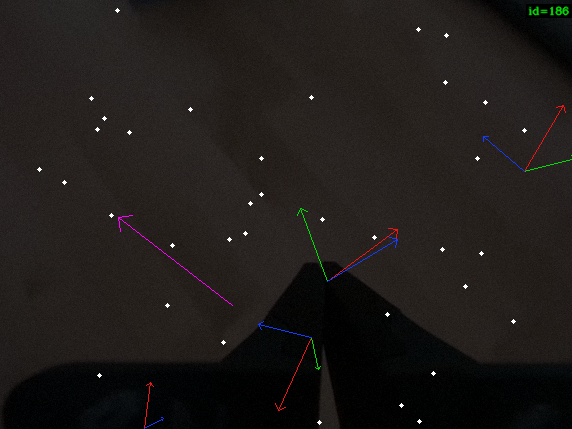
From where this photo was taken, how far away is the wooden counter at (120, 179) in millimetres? approximately 323 millimetres
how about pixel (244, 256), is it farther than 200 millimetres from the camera yes
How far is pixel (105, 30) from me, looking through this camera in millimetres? approximately 368 millimetres
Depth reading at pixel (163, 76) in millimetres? approximately 354 millimetres
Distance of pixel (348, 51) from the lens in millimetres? approximately 366 millimetres
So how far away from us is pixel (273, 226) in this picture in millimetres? approximately 312 millimetres
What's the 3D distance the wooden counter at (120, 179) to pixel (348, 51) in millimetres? approximately 240 millimetres
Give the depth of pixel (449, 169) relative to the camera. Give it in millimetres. approximately 330 millimetres
